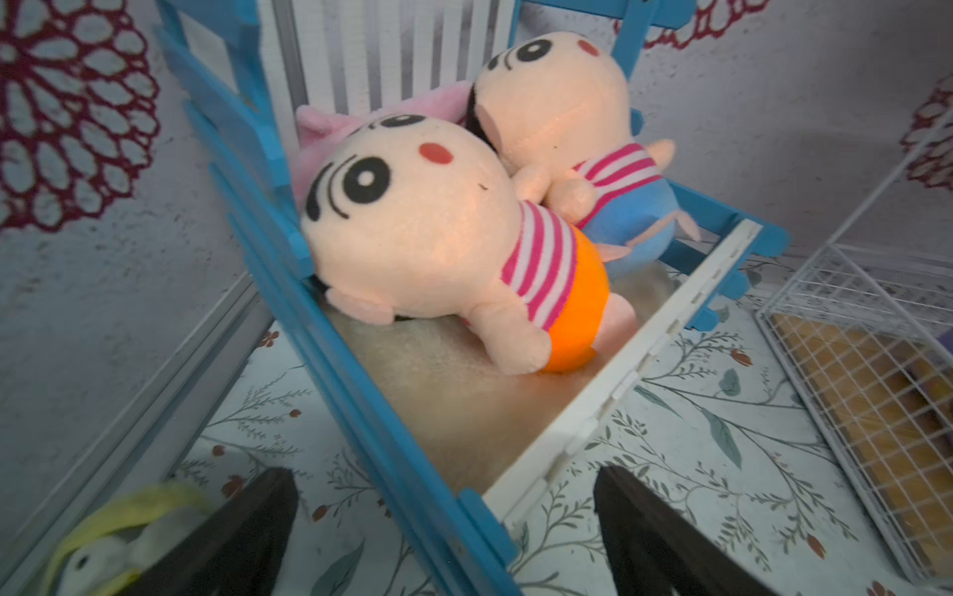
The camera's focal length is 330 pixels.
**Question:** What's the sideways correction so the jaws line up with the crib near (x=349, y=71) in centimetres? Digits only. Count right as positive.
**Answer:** -7

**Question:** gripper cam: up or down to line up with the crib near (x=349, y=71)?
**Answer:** up

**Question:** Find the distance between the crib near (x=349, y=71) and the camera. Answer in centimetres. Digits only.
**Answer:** 24

